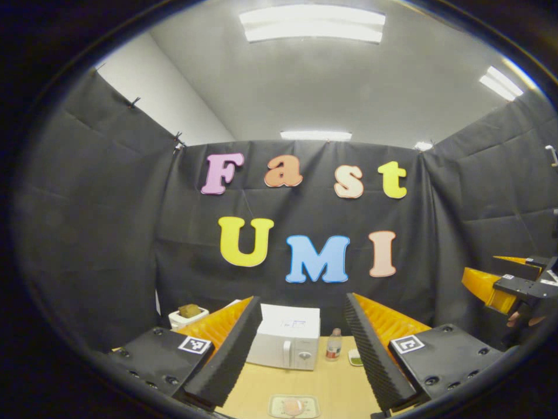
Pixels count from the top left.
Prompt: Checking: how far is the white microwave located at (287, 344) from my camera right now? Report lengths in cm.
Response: The white microwave located at (287, 344) sits about 48.8 centimeters away.

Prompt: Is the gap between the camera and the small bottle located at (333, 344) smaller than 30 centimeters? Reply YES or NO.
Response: NO

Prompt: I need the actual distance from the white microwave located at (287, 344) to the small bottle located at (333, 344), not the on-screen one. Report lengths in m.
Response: They're about 0.206 meters apart.

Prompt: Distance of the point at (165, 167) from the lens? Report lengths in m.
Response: It's roughly 1.270 meters from the lens.

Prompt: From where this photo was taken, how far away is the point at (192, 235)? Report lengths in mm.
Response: Estimated at 1140 millimeters.

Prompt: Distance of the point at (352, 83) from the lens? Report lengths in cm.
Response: Its depth is about 182.7 centimeters.

